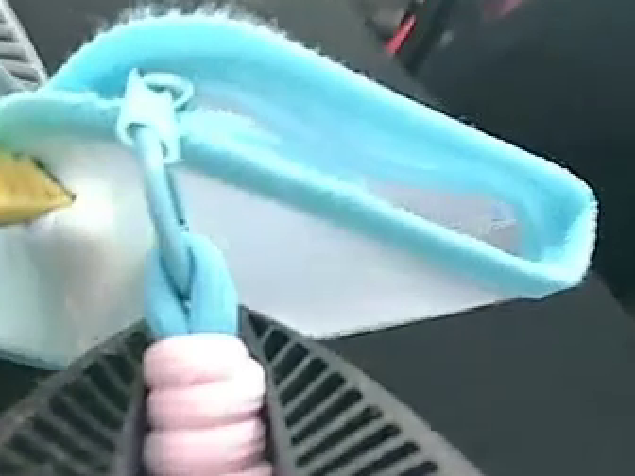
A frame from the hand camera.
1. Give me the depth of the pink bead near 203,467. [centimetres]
About 10.8 centimetres.
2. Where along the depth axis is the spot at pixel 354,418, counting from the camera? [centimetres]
About 10.7 centimetres.
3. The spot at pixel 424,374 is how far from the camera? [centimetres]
About 41.3 centimetres.
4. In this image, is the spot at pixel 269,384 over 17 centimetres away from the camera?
Nope.
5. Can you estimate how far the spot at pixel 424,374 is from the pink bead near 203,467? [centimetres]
About 31.4 centimetres.
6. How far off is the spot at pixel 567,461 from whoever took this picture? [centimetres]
About 41.6 centimetres.
